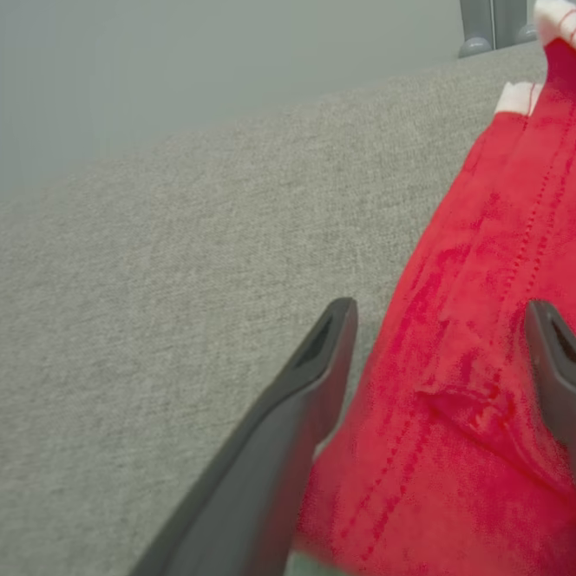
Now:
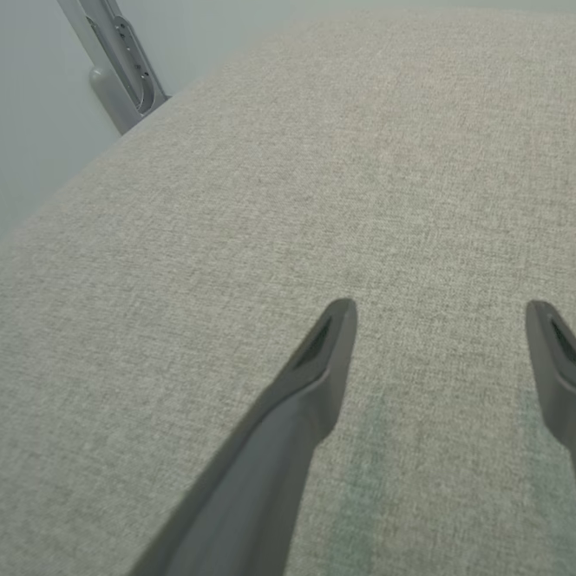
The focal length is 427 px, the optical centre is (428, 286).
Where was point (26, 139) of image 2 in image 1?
out of view
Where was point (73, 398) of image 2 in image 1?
out of view
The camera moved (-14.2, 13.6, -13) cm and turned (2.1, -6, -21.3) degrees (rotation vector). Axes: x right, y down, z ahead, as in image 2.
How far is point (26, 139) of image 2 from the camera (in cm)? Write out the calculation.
Match in image 1: out of view, so can't triangulate
Depth by eye ≈ 53.6 cm
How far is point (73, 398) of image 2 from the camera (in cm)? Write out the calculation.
Match in image 1: out of view, so can't triangulate
Depth by eye ≈ 14.0 cm
